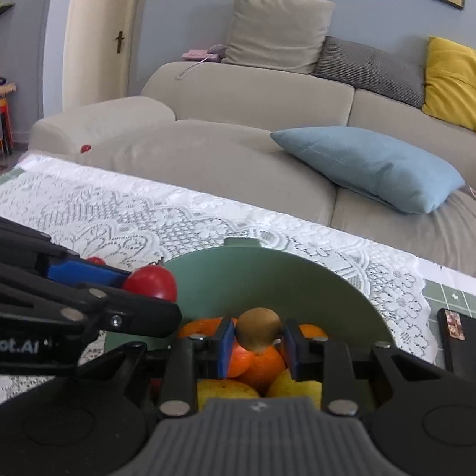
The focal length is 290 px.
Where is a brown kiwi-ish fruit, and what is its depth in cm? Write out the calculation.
Pixel: (258, 327)
Edge pixels: (240, 345), (274, 311)
Size in pixels = √((274 − 240)² + (345 − 311)²) = 48 px
True size ≈ 2.5 cm
Depth = focal length × true size ÷ size in pixels = 290 × 2.5 ÷ 48 = 15.1 cm
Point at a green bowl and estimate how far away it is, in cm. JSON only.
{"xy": [228, 280], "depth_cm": 25.6}
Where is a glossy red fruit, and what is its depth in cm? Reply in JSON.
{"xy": [152, 280], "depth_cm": 13.4}
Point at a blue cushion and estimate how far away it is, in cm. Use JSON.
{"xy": [369, 163], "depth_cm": 57.5}
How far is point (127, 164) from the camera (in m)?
0.617
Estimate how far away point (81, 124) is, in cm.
75.6
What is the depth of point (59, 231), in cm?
36.5
